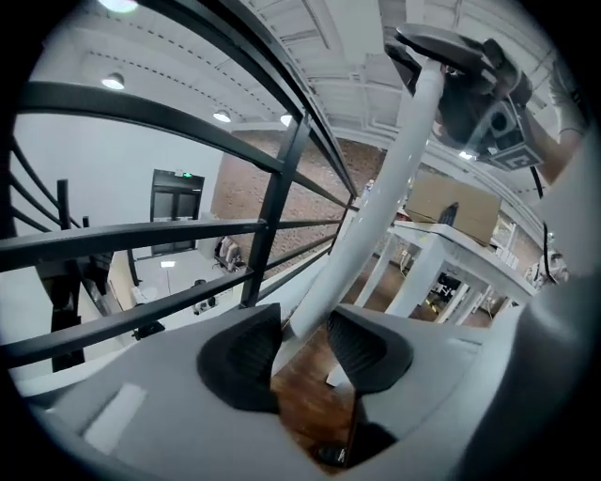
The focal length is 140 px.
What's the front-to-back distance from pixel (314, 213) to pixel (205, 260), relative to the camera (m)? Digits only. 1.34
Which sits closer to the camera, pixel (351, 117) or the brick wall at (247, 188), in this frame? pixel (351, 117)
Which is closer to where the photo was taken from, pixel (264, 111) or pixel (340, 158)? pixel (340, 158)
how far between pixel (219, 116) and the brick wall at (247, 188)
Report lengths in m. Digits only. 2.37
How far does the camera sit from pixel (177, 194) (m)? Digits only. 4.07
Find the depth of pixel (219, 116). Report lengths in m. Digits only. 2.86
